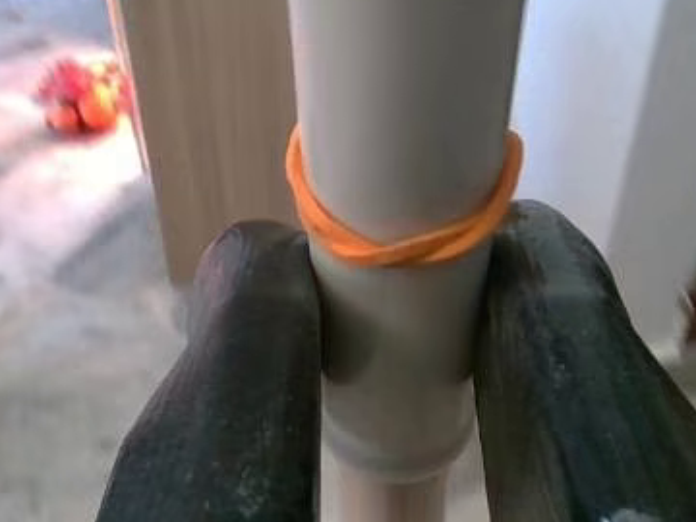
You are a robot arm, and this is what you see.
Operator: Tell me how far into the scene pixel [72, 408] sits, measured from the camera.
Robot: Estimated at 108.0 centimeters.
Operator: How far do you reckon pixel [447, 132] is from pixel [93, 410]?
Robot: About 109.3 centimeters.
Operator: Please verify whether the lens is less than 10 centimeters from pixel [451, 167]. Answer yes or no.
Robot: Yes
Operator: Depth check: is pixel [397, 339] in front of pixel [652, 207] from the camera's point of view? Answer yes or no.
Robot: Yes
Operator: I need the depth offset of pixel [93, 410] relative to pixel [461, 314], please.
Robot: Around 99.5 centimeters, I think.
